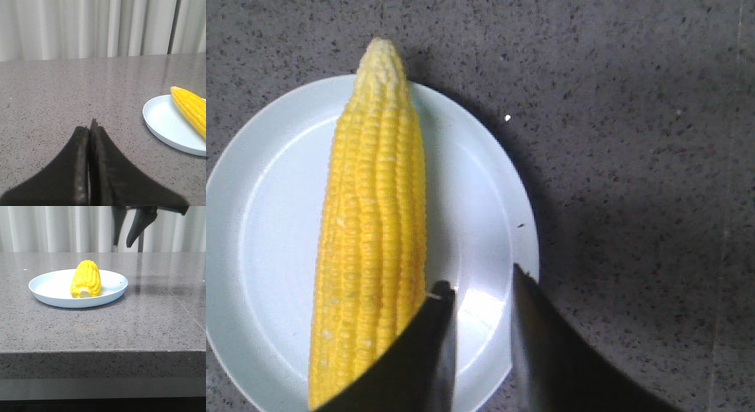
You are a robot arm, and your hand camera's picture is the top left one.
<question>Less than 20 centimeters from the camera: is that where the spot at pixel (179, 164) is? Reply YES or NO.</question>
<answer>NO.</answer>
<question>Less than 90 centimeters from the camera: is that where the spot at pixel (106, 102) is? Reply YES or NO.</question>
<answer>YES.</answer>
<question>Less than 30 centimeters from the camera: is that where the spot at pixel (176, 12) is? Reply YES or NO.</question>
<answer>NO.</answer>
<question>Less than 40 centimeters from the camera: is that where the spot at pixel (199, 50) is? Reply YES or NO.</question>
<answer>NO.</answer>
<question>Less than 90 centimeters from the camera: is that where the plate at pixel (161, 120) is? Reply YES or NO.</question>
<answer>YES.</answer>
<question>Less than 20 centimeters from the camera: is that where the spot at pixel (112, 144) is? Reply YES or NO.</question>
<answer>YES.</answer>
